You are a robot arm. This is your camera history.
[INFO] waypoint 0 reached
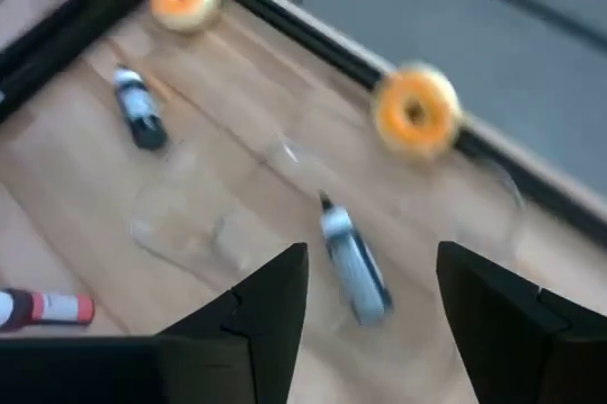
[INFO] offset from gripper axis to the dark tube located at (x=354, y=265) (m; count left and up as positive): (+0.003, -0.112)
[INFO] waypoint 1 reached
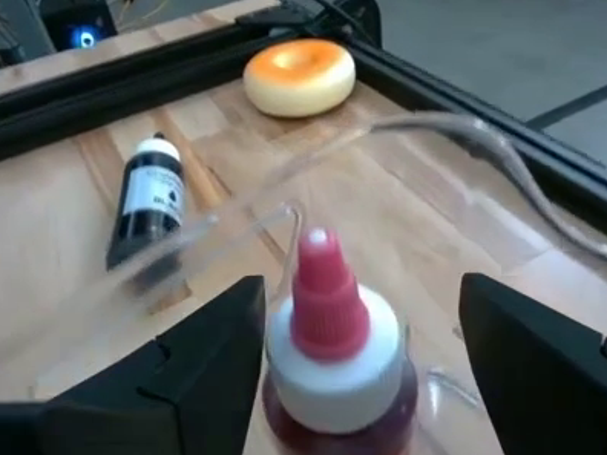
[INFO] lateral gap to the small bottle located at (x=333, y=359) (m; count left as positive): +0.009
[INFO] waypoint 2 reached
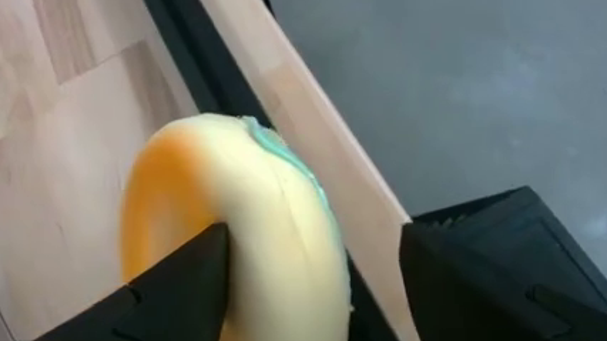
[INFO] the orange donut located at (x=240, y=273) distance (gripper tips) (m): 0.022
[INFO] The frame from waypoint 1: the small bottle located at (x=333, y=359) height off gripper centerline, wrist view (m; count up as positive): -0.002
